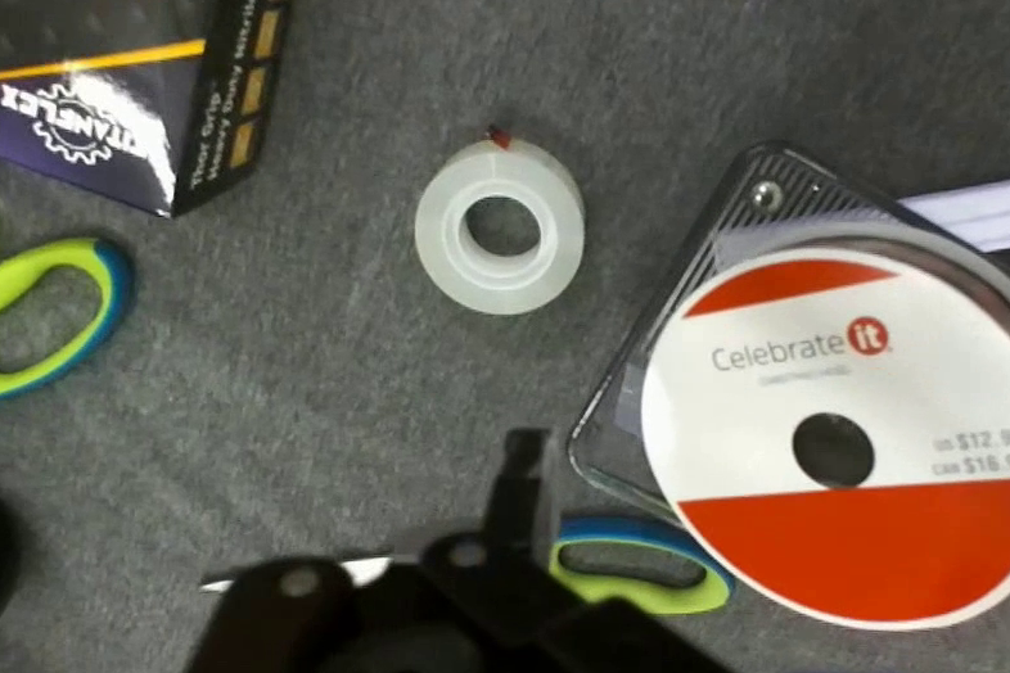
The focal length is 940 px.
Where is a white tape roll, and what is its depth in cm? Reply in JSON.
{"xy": [495, 283], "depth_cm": 31.3}
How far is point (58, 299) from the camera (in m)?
0.334
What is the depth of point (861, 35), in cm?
30.0
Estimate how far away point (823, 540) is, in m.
0.239
